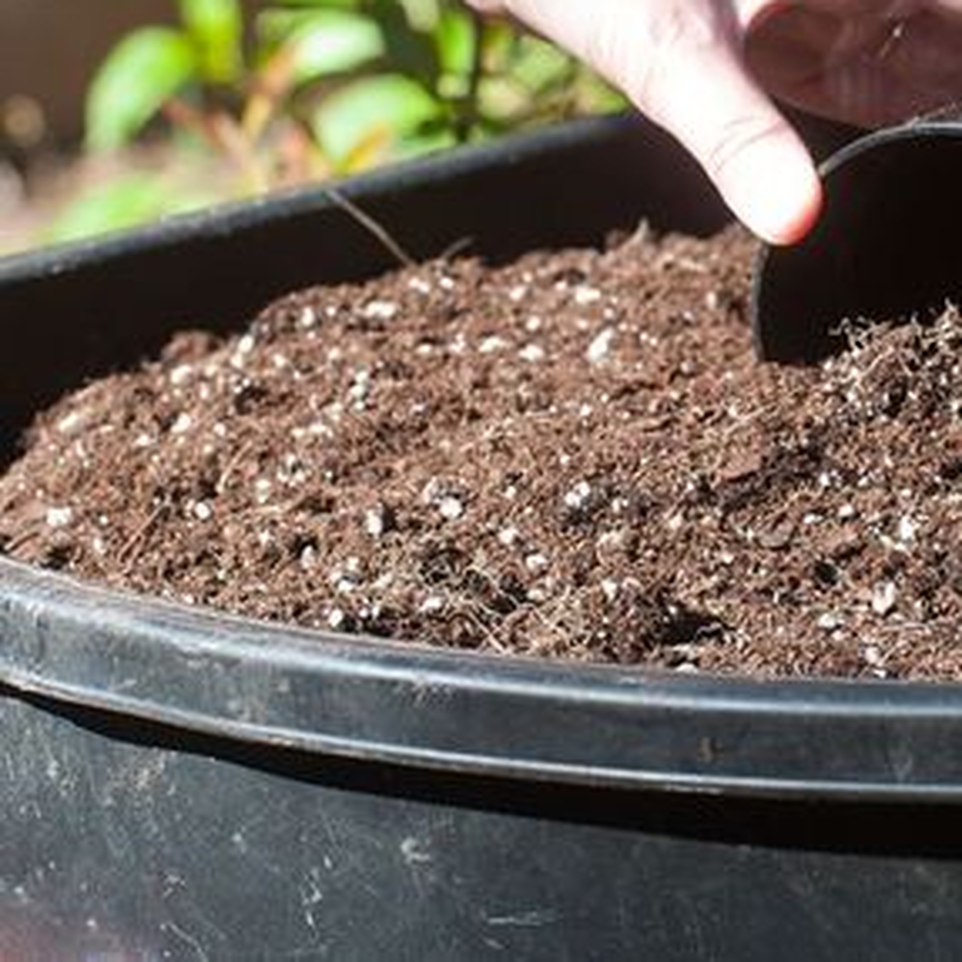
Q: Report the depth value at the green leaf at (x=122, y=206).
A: 127.5 cm
